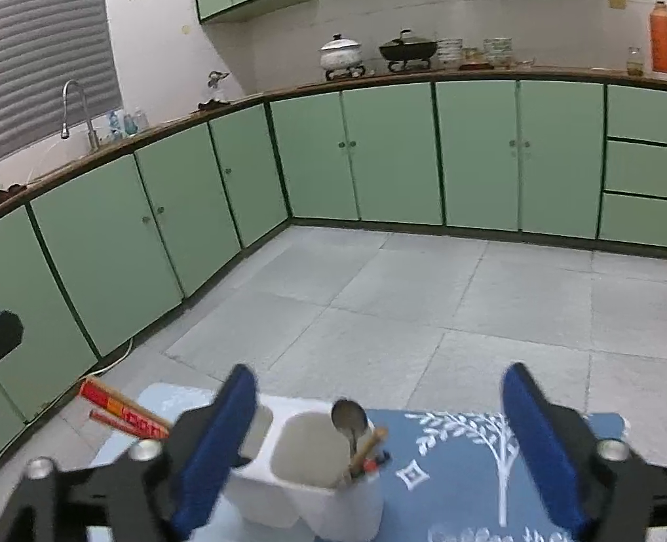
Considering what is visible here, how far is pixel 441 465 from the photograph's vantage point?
361 millimetres

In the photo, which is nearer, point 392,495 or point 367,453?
point 367,453

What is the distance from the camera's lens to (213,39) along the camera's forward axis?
2.279 meters

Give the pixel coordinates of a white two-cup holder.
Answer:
[312,484]

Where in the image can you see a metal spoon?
[348, 421]

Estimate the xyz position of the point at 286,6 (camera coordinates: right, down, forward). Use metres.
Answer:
(-0.358, -1.732, 2.223)

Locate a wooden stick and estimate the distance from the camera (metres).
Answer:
(366, 451), 0.172 metres

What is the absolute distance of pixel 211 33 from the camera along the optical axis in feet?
7.380

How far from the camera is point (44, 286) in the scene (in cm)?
121.1

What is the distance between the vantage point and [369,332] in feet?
4.598

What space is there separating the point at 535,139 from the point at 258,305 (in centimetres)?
136.7

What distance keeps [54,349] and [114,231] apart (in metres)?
0.529

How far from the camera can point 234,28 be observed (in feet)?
7.851

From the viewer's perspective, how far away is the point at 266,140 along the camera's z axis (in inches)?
83.66

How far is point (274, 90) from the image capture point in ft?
7.258

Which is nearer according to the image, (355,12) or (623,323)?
(623,323)

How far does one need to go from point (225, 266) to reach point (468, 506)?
1.928 meters

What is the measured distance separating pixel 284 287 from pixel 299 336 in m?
0.388

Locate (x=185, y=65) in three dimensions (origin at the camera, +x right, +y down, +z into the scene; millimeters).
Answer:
(-957, -1258, 2150)
